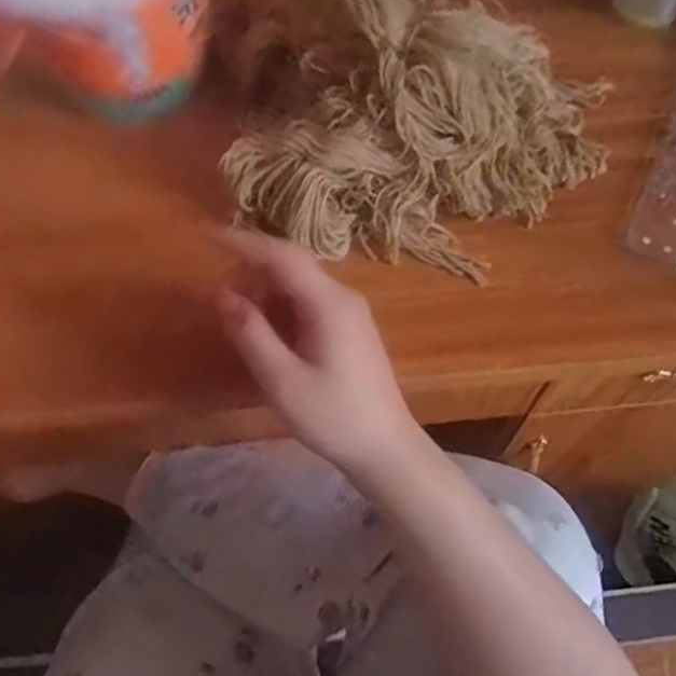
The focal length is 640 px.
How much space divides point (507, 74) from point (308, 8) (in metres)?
0.14

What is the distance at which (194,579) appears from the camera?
50.6 cm

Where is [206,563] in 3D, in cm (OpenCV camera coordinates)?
(-9.8, 17.1, 50.4)

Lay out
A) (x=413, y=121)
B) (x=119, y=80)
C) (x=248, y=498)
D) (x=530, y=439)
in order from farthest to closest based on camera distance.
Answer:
(x=530, y=439)
(x=248, y=498)
(x=119, y=80)
(x=413, y=121)

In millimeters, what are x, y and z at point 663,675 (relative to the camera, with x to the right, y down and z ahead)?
(319, 331, 609)

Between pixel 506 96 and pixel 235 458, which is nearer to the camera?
pixel 506 96

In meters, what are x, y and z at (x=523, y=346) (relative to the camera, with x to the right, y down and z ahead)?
(0.118, 0.006, 0.398)

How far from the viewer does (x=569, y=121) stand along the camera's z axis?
1.471ft

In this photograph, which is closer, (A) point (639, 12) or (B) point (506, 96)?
(B) point (506, 96)

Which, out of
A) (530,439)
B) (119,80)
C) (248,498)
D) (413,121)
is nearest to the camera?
(413,121)

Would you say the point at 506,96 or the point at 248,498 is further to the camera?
the point at 248,498

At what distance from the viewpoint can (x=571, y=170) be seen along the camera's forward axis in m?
0.45

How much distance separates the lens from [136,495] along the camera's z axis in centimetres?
55.2

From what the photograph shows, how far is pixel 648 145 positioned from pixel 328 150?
254 millimetres

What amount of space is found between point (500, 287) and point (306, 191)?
0.14m

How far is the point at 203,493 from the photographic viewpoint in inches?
20.20

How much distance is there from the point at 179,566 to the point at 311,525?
116 mm

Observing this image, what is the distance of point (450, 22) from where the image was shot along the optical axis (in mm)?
412

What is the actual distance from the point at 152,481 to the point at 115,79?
1.021ft

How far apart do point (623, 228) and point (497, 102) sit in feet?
0.41

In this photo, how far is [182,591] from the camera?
50.6 centimetres

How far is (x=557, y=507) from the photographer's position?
0.43m

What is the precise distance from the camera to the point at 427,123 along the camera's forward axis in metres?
0.40
